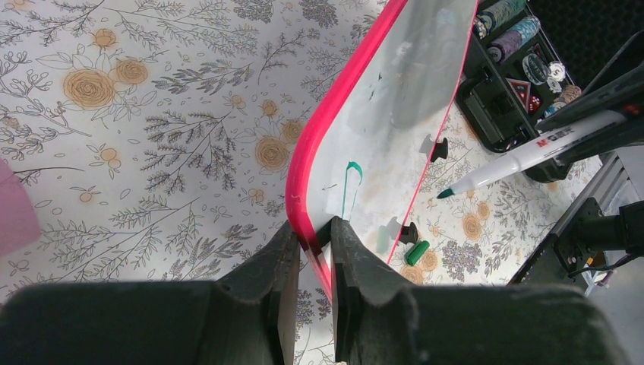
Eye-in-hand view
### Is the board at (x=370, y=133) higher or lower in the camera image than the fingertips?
Higher

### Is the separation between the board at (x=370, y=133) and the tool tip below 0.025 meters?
No

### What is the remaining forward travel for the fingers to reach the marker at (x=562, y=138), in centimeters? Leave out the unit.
2.0

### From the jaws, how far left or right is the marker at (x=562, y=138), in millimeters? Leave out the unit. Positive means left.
-101

